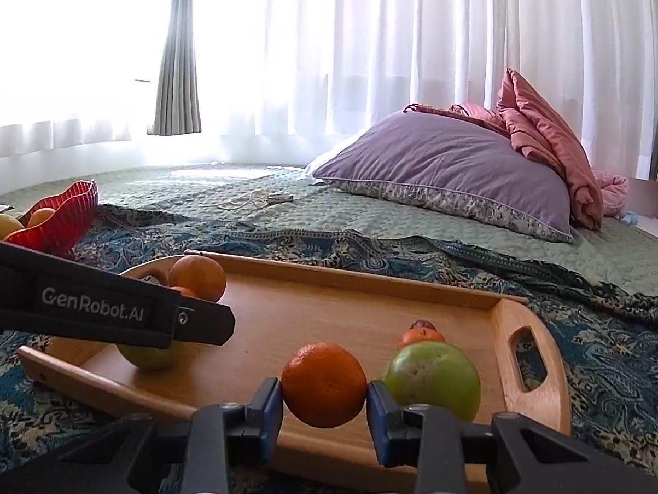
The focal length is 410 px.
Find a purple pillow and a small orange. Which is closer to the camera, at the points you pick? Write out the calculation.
Purple pillow: at (446, 165), depth ≈ 90.4 cm
Small orange: at (322, 380), depth ≈ 13.2 cm
Depths: 13.2 < 90.4
Closer to the camera: small orange
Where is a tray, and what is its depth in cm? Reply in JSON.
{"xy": [285, 306], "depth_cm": 37.4}
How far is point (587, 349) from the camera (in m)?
0.317
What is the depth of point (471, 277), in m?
0.493
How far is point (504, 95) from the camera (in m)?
1.035
